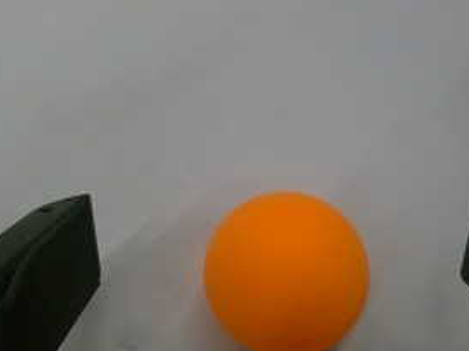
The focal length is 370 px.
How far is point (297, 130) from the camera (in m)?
0.14
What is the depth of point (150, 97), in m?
0.14
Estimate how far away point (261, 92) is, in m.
0.15
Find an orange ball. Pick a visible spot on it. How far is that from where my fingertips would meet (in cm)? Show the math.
Where the fingertips would meet: at (274, 224), depth ≈ 11.2 cm
Orange ball: at (287, 263), depth ≈ 7.7 cm
Forward = object depth − fingertip depth = 7.7 − 11.2 = -3.5 cm
Right of the fingertips ≈ -0.1 cm
Down from the fingertips ≈ 0.6 cm
Straight-line distance = √(forward² + right² + down²) = √((-3.5)² + (-0.1)² + 0.6²) = 3.6 cm
